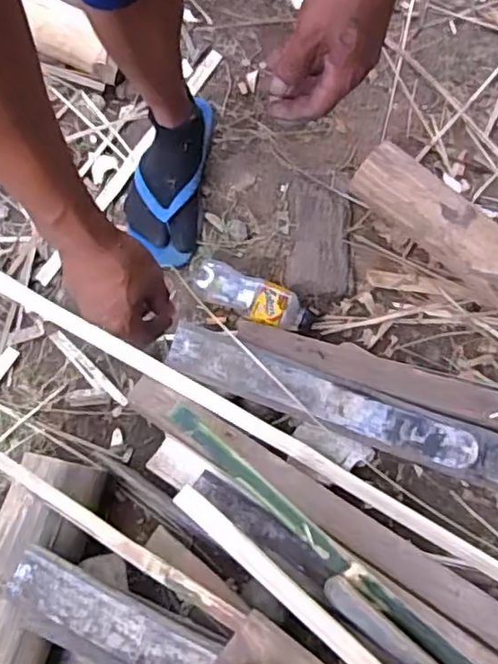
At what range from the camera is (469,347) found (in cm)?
89.6

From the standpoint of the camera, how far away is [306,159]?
3.162 feet

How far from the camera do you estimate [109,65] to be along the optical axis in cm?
93.1

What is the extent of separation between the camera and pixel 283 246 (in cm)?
91.7

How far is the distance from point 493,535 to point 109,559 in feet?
1.580

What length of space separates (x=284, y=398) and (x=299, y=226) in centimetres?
25.7

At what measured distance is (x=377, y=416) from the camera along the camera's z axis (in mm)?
818

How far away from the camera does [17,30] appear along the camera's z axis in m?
0.369

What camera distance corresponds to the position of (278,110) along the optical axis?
0.499 metres

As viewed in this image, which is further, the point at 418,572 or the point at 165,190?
the point at 165,190

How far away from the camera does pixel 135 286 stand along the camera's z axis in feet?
1.641

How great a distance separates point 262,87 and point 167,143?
0.209 meters

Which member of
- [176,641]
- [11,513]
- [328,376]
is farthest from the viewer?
[328,376]

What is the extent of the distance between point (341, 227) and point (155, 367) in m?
0.337

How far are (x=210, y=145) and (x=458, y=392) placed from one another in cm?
50.7

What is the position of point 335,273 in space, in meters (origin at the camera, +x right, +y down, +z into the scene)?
(0.126, -0.087, 0.907)

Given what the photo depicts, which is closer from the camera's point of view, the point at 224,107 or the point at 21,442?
the point at 21,442

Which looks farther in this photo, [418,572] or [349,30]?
[418,572]

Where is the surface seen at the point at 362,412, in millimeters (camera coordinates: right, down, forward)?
(147, 101, 819)

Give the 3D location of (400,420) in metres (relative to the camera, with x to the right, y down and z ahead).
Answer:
(0.195, 0.110, 0.819)

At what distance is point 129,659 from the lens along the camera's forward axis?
67.5 centimetres

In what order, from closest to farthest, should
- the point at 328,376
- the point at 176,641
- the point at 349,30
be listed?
the point at 349,30 → the point at 176,641 → the point at 328,376

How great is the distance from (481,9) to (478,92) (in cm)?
16.3
